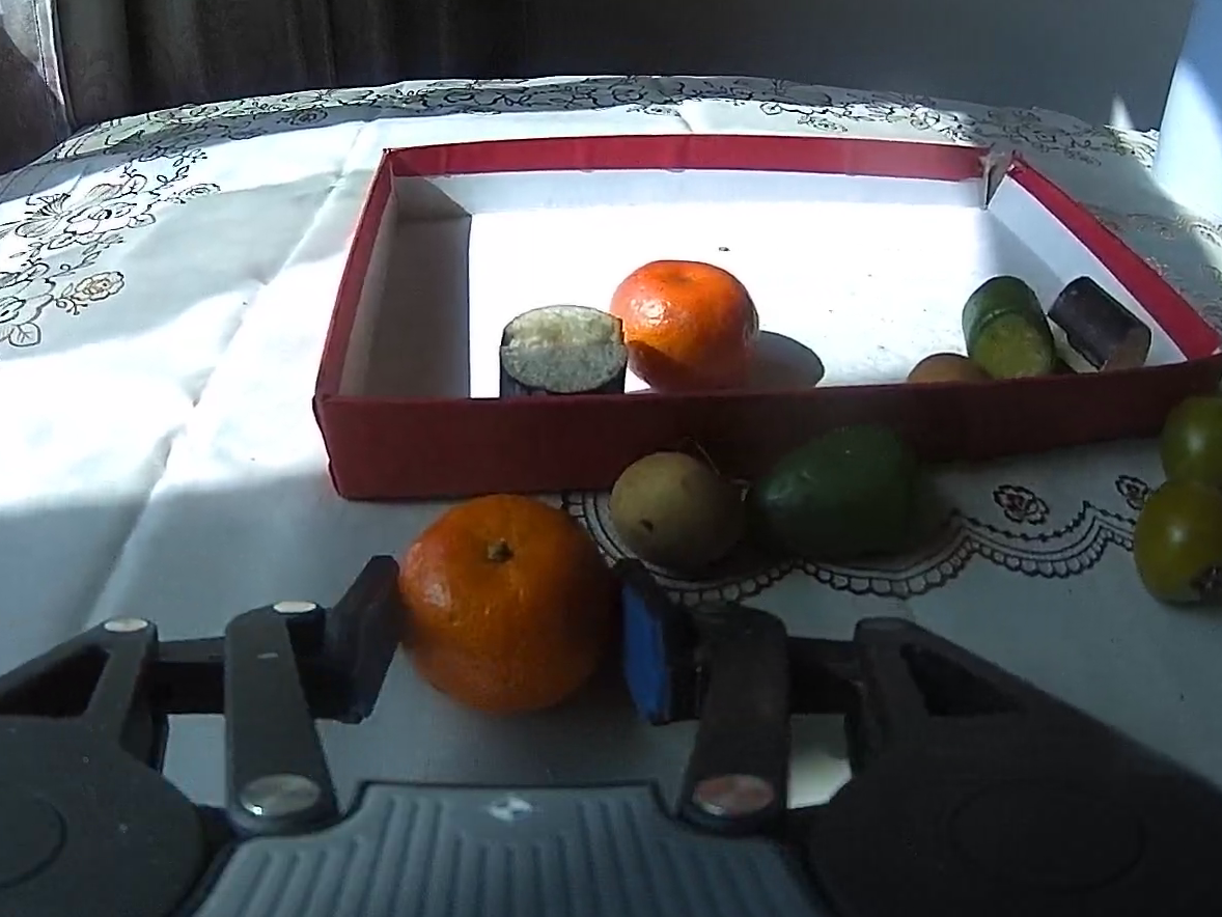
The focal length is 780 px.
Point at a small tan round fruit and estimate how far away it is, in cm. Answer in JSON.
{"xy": [676, 513], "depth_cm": 16.9}
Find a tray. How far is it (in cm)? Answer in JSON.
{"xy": [861, 246], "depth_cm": 31.7}
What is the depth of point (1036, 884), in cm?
4.0
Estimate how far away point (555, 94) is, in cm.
53.9
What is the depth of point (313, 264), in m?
0.32
